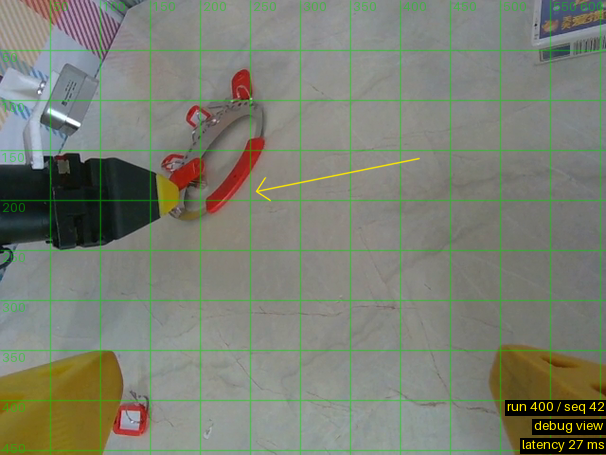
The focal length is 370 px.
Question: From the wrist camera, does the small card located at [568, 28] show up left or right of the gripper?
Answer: right

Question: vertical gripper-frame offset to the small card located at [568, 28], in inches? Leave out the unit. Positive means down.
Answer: -3

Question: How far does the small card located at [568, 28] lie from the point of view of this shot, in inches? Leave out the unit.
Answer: 8

